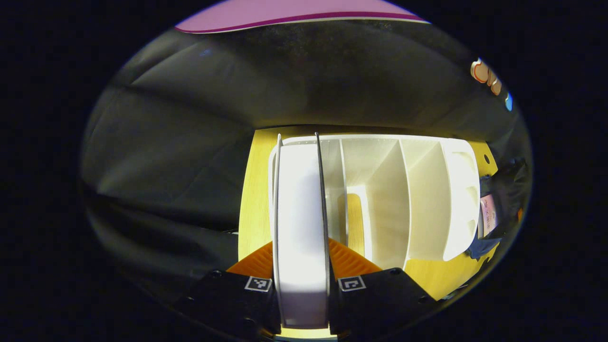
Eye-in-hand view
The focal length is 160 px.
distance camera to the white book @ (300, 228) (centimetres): 10.0
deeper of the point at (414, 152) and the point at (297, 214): point at (414, 152)
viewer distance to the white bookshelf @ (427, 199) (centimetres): 19.5
